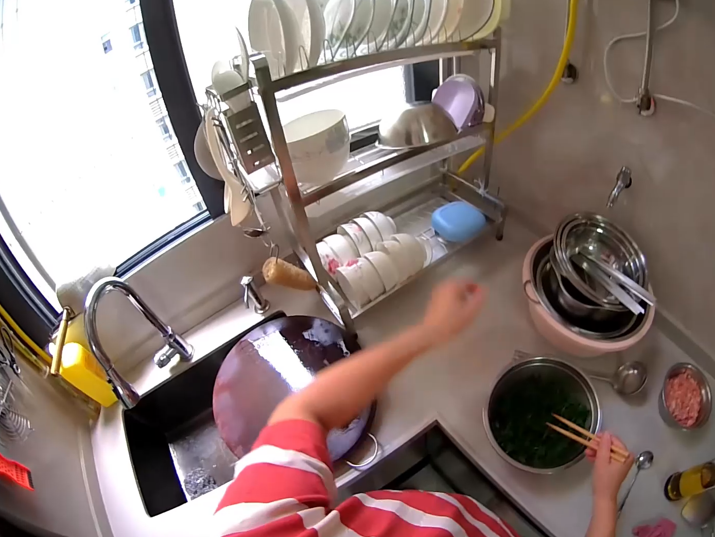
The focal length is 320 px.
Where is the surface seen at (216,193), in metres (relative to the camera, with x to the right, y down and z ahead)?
(-0.335, -0.173, 0.677)

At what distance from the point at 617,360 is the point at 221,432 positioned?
891 mm

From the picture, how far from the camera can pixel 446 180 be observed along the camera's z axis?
0.977 m

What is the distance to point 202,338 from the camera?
793 mm

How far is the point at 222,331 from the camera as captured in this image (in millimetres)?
797

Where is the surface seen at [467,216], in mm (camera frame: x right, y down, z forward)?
(294, -140, 812)

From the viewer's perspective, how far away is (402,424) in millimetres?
563

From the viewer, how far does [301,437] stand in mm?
281

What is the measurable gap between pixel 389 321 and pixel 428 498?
1.614 ft

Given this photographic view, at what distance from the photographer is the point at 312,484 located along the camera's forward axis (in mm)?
227

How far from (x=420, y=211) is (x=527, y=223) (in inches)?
13.30

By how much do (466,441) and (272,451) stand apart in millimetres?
421

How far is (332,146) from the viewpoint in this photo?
53.0 centimetres

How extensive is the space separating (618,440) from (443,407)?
345 millimetres

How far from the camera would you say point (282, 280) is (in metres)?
0.720

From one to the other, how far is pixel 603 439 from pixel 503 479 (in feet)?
0.667

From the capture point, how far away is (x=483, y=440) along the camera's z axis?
1.665 feet

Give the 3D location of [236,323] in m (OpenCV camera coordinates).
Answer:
(-0.333, 0.148, 0.813)
